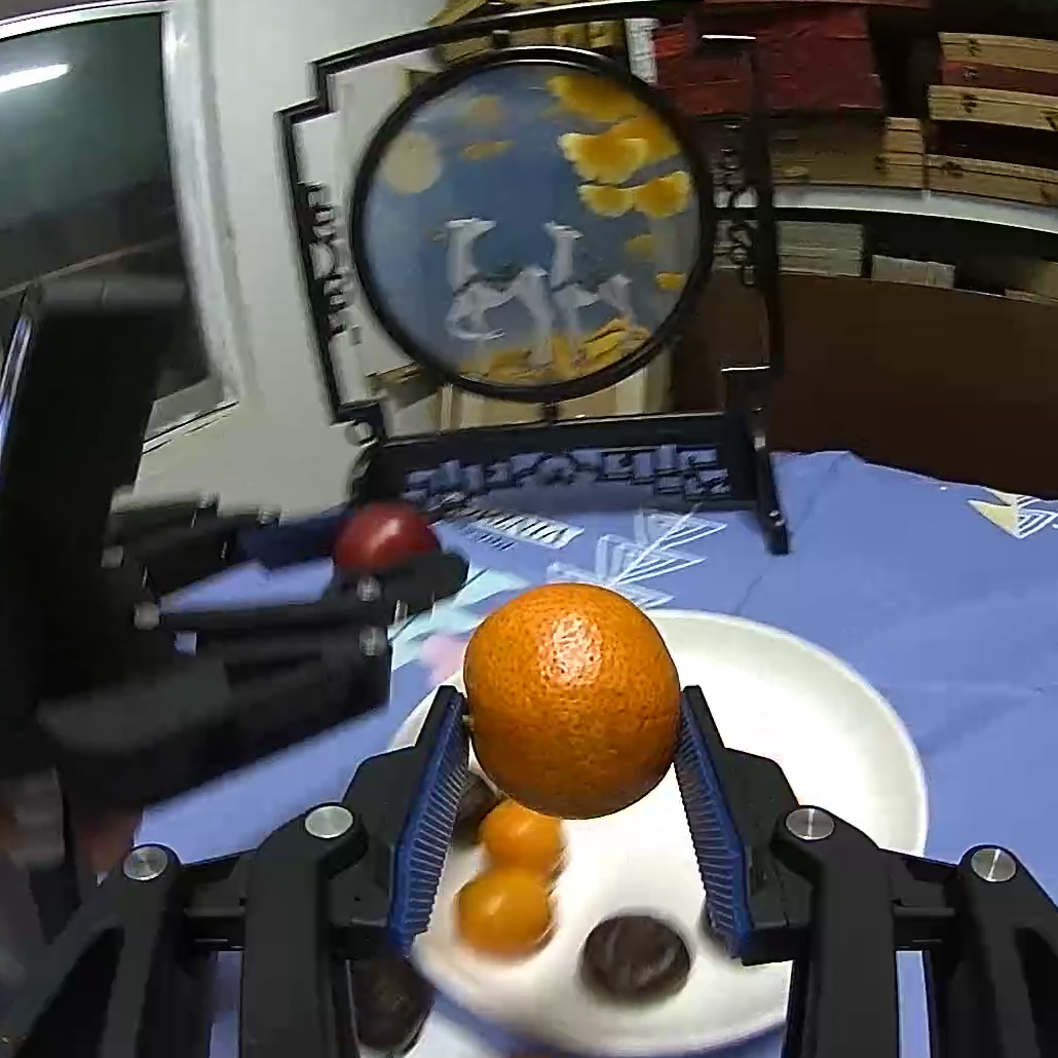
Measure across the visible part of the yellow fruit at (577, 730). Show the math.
Physical size ≈ 4.7 cm
Opposite edges: (559, 583), (588, 817)
Size in pixels = sqrt((588 - 559)^2 + (817 - 583)^2) = 236 px
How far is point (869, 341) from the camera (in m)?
1.03
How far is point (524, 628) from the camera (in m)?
0.12
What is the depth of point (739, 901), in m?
0.07
